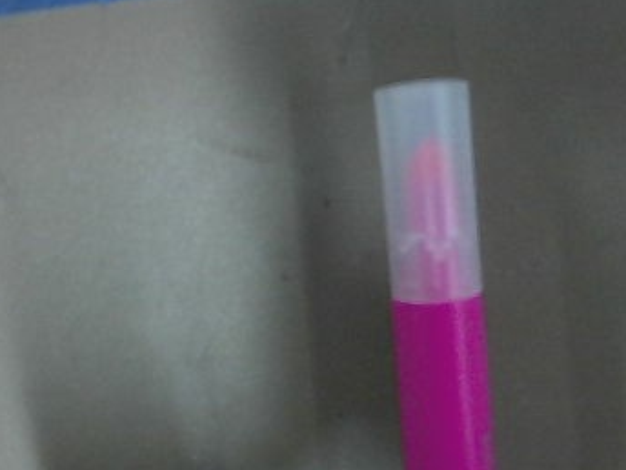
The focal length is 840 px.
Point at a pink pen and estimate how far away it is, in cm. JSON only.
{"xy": [424, 126], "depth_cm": 14.0}
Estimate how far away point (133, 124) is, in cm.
14.8
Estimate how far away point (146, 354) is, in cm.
15.2
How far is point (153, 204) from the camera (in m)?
0.15
